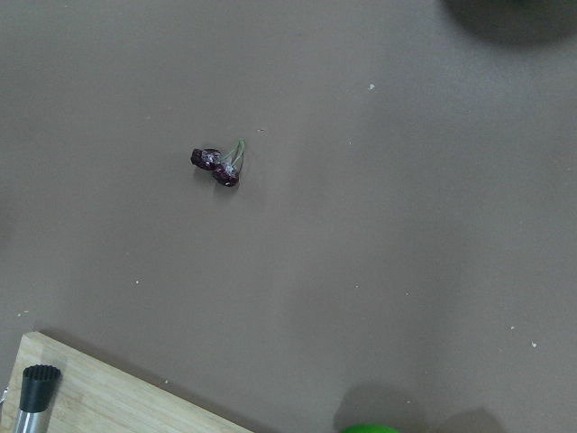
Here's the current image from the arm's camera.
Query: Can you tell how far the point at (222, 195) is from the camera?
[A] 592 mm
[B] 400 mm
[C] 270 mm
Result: B
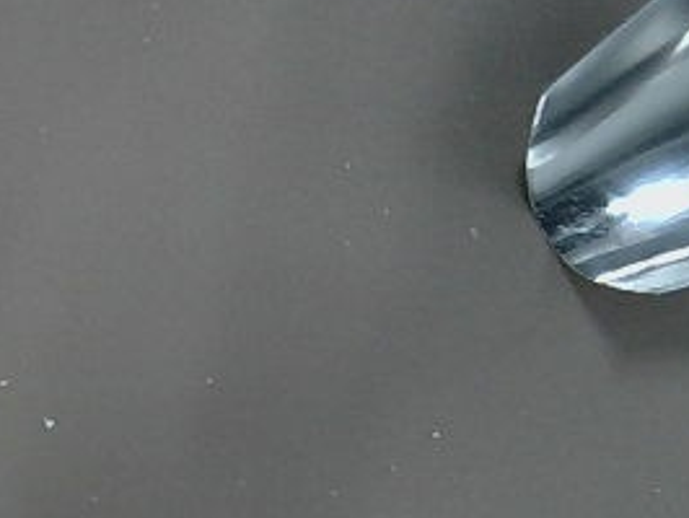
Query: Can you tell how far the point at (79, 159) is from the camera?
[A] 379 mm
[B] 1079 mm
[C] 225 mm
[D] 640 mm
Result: A
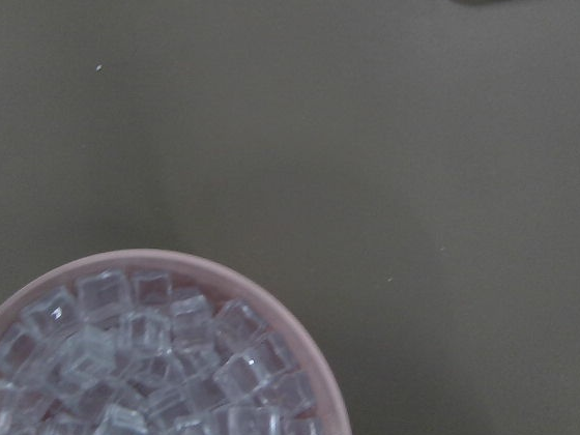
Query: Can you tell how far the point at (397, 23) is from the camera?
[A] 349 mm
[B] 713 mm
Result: A
